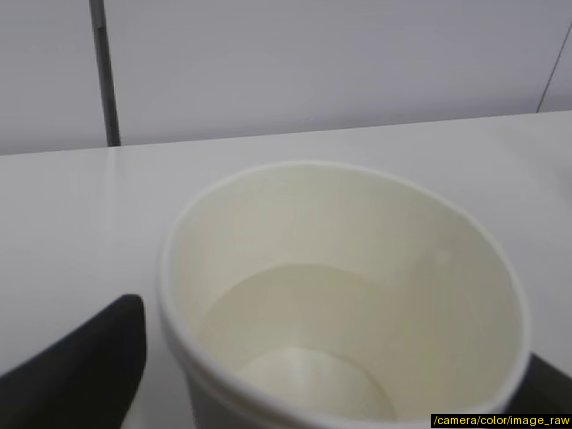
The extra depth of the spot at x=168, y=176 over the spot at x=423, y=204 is 156 mm.
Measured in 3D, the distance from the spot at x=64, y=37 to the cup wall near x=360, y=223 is 226 mm.
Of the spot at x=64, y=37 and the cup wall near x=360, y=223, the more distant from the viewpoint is the spot at x=64, y=37.
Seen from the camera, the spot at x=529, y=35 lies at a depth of 380 mm.
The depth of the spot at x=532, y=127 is 390 mm.
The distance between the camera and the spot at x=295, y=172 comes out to 119 mm.
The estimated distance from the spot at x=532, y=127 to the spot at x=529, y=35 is 77 mm.
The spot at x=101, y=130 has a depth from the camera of 296 mm.
